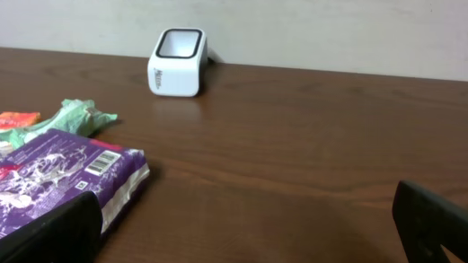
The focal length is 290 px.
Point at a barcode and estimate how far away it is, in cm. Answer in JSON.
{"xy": [105, 160], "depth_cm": 27.8}
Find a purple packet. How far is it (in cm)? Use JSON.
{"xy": [66, 164], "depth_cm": 26.6}
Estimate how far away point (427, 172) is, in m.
0.338
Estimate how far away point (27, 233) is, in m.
0.069
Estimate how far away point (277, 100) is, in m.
0.488
